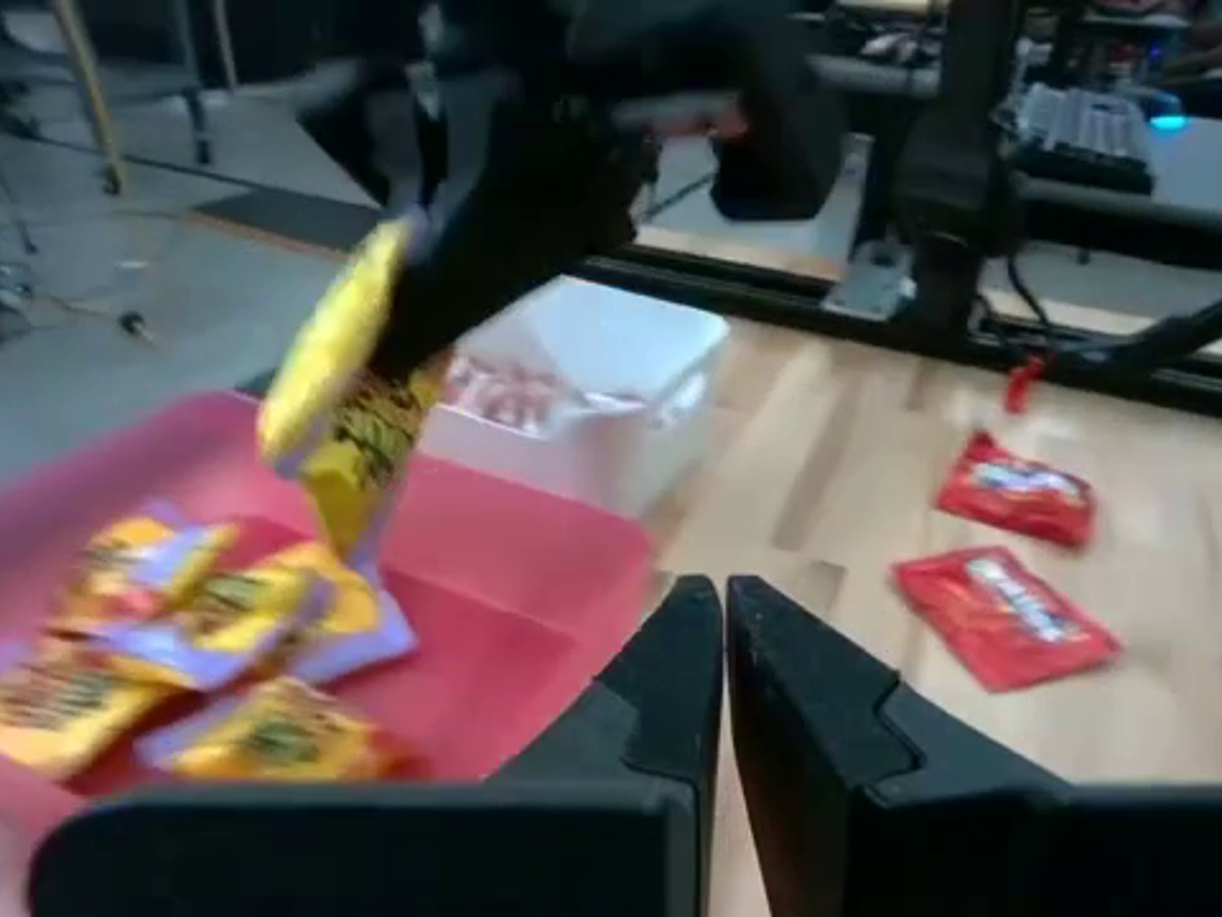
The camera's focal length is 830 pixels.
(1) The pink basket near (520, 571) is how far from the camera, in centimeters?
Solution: The camera is 37.0cm from the pink basket near (520, 571).
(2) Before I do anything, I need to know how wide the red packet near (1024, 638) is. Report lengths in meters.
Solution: 0.083m, roughly.
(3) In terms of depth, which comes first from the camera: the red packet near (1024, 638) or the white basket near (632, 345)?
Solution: Should be the red packet.
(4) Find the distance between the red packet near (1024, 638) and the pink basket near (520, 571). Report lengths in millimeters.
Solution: About 232mm.
